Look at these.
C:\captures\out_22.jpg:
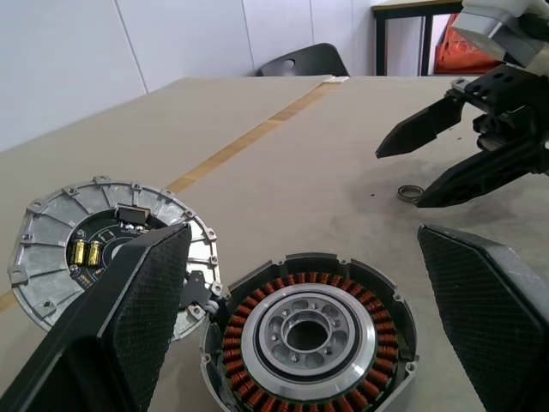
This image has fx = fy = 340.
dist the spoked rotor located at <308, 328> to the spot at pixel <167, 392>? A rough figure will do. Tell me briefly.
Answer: Roughly 7 centimetres.
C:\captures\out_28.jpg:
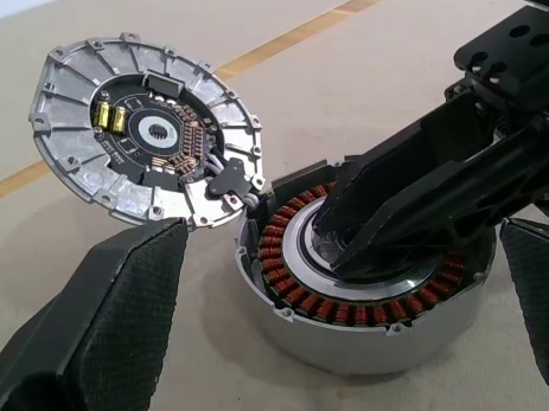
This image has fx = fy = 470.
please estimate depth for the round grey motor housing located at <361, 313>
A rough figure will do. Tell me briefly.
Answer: It's about 14 centimetres away.
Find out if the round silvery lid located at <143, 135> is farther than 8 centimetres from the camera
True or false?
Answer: True
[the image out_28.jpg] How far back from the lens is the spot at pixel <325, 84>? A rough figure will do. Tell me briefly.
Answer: It's about 31 centimetres away.
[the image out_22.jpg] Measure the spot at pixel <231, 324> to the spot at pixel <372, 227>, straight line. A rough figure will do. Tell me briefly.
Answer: Roughly 12 centimetres.
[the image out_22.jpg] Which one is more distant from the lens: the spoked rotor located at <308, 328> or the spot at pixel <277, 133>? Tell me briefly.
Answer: The spot at pixel <277, 133> is deeper.
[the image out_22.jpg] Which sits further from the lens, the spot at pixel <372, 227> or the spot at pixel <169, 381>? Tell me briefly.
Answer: The spot at pixel <372, 227>, by depth.
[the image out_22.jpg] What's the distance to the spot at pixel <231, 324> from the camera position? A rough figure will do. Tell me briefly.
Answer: Depth: 16 centimetres.
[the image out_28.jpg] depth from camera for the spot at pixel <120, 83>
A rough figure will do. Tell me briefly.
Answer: Approximately 19 centimetres.
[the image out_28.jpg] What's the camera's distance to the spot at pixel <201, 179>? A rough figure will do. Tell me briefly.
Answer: Somewhere near 19 centimetres.
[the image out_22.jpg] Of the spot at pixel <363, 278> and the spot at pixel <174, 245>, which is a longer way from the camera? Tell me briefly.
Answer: The spot at pixel <363, 278>.
